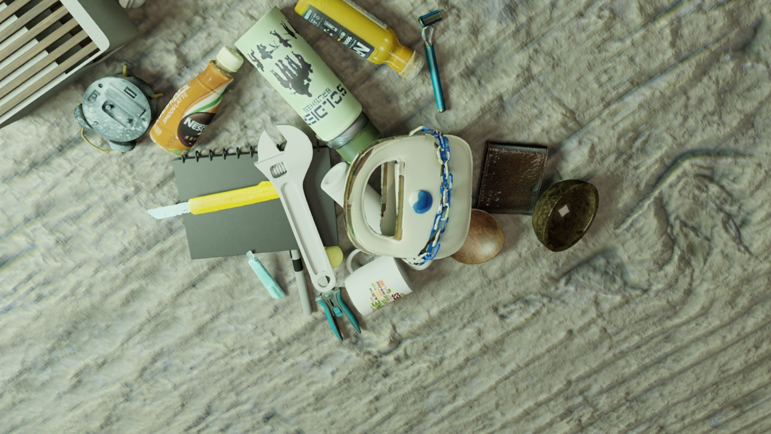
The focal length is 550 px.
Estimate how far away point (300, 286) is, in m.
0.916
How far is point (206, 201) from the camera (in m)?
0.815
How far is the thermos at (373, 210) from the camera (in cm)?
86.4
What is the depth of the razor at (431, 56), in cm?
80.0
